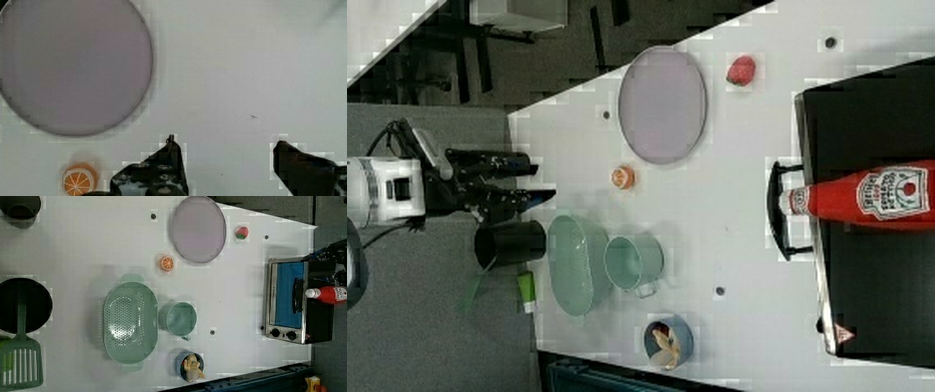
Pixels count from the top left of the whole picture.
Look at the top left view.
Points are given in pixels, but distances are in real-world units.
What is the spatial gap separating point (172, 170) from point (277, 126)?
39.0cm

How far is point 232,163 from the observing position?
1.599ft

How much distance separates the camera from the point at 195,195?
482 mm

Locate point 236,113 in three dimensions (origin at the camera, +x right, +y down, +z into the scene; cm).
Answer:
(8.6, 2.1, 49.0)

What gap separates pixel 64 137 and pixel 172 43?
195mm

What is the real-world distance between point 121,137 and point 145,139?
0.108ft

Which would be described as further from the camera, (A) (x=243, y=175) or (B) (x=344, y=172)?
(A) (x=243, y=175)

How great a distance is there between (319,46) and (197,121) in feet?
0.650

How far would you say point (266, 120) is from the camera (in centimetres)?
49.2

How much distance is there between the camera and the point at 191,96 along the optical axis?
487 mm

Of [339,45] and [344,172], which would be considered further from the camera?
[339,45]

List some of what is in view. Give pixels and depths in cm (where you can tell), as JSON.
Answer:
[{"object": "orange slice", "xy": [80, 180], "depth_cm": 47.3}, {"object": "grey-lilac plate", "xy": [70, 54]}]

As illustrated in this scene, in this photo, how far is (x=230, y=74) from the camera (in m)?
0.491

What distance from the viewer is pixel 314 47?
49.9 cm

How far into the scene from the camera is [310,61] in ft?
1.635

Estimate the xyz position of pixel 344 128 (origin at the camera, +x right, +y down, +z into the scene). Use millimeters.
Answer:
(233, 42, 499)

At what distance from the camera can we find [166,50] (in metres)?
0.485
